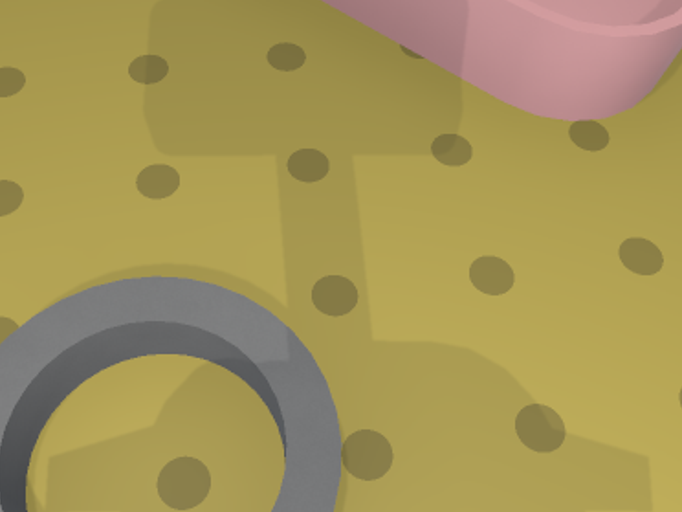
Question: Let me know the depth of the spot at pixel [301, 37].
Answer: 306 mm

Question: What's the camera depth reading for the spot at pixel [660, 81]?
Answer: 308 mm

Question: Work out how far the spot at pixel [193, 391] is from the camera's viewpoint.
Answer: 224 mm

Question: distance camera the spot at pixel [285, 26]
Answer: 309 mm

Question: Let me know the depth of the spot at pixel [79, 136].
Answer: 272 mm

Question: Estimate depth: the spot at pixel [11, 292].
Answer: 236 mm

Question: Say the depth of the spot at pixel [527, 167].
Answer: 280 mm

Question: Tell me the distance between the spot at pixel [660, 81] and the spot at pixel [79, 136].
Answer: 232 mm

